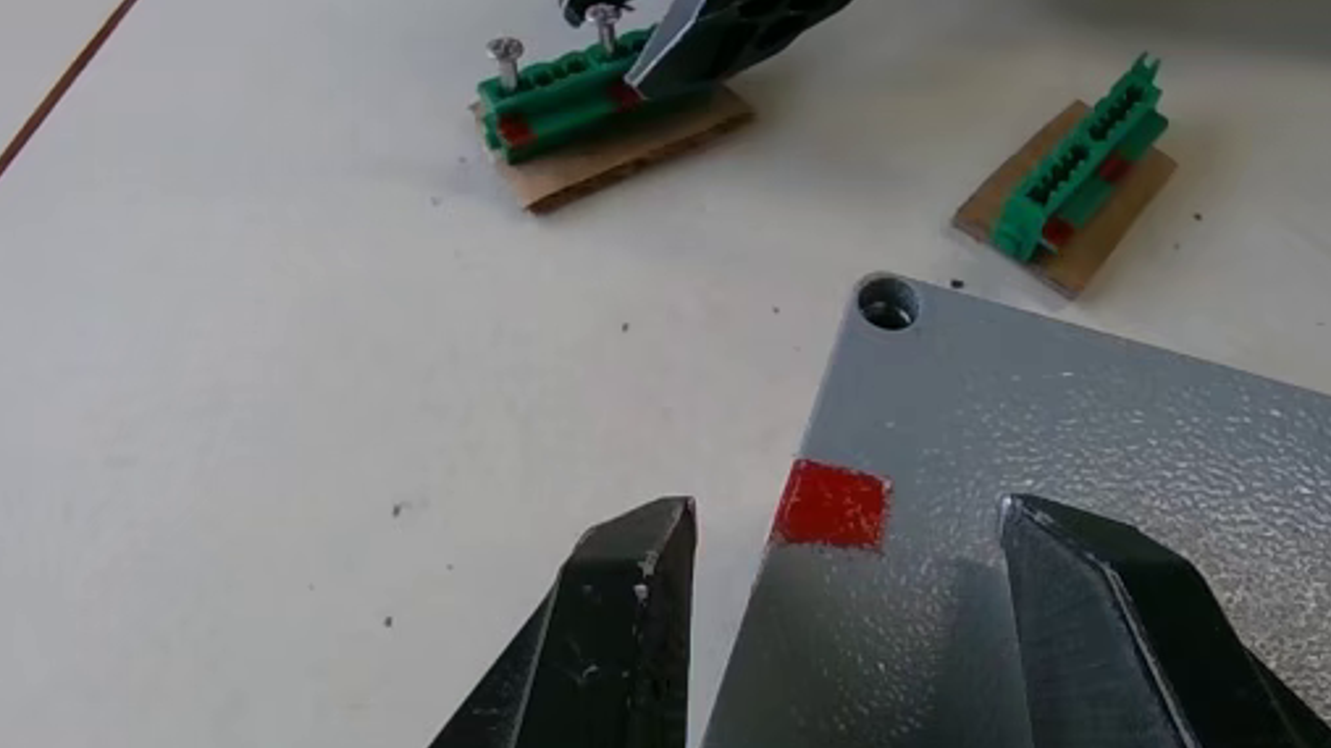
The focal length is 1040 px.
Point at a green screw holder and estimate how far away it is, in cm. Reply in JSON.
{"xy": [1067, 187], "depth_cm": 19.0}
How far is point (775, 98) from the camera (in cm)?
21.9
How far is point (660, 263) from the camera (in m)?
0.198
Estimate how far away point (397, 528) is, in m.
0.169
